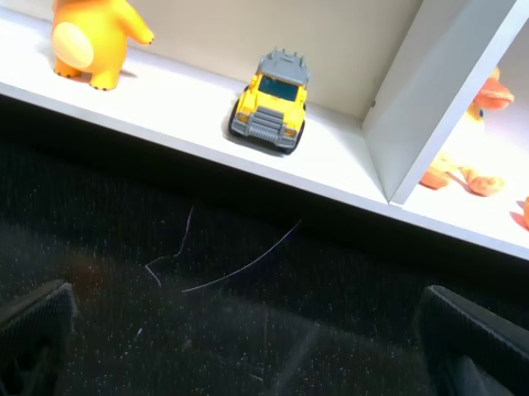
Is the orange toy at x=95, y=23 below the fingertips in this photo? no
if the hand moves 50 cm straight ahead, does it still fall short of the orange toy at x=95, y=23 no
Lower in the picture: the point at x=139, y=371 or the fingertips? the point at x=139, y=371
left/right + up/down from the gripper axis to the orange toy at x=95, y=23 left by 12.7 cm, up by 7.3 cm
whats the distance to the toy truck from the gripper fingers ~22.4 cm
